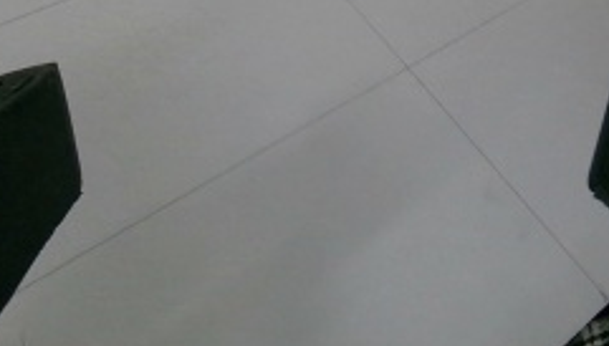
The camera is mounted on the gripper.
How far is the spot at <559, 79> from where the picture was taken?

223 mm

Is the spot at <281, 145> in excess of 90 mm from the lens? (yes/no)

Yes

How far into the scene is the spot at <175, 289>, counting from the camera?

167 mm

Looking at this photo, would you say the spot at <463, 213> is nearer to the camera than the spot at <39, 263>? (yes/no)

No

Where along the depth axis is the spot at <451, 241>, counting from the camera?

188 mm

Is the spot at <132, 125> less than 440 mm away from where the picture was taken? (yes/no)

Yes

Work out how far the spot at <559, 79> is from the spot at <281, 145>.

120 mm

